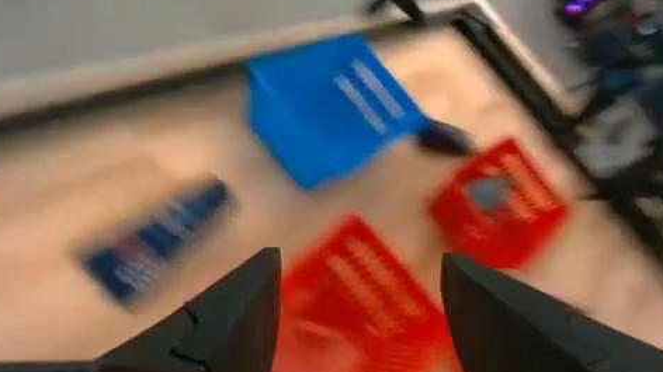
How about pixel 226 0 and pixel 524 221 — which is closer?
pixel 524 221

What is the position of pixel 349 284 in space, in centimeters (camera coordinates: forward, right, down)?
(34.6, 1.3, 7.5)

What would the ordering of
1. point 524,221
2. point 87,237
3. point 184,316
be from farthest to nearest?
point 524,221, point 87,237, point 184,316

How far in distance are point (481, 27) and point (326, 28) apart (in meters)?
0.347

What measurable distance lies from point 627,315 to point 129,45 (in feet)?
4.488

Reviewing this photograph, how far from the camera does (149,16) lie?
4.720ft

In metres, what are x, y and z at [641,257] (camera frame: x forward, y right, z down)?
(0.686, 0.464, 0.108)

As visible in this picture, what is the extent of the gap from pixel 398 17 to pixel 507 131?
0.746 ft

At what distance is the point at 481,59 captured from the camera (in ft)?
2.415

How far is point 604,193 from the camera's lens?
69.5 centimetres

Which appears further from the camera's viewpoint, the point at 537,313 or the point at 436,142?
the point at 436,142

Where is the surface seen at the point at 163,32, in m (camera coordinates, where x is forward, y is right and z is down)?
(1.436, -0.536, -0.488)

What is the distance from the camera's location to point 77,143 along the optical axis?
301 mm

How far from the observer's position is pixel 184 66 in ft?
1.231

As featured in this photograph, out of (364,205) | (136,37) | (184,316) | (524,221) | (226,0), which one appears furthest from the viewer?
(226,0)

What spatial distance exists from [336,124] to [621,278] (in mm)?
464

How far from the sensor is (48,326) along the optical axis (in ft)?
0.789

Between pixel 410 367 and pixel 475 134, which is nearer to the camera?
pixel 410 367

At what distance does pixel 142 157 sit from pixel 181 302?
0.109 meters

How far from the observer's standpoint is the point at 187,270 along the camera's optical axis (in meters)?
0.300

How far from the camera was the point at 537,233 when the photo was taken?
18.23 inches

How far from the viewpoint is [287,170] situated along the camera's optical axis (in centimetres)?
39.1

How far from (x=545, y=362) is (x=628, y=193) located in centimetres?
74.2
